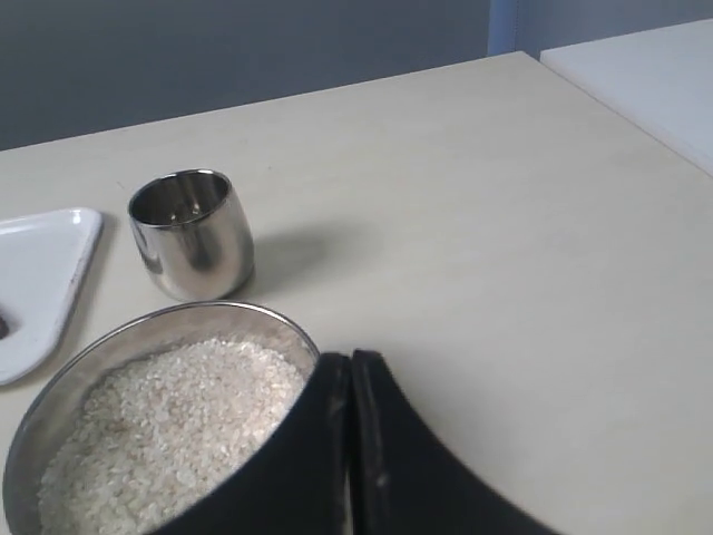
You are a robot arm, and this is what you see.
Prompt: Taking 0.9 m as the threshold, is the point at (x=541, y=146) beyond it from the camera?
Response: No

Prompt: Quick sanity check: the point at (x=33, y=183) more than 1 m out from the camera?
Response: No

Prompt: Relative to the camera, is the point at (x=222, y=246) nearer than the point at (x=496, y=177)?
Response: Yes

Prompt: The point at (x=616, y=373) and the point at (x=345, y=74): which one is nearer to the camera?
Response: The point at (x=616, y=373) is nearer.

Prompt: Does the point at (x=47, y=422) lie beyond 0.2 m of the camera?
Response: Yes

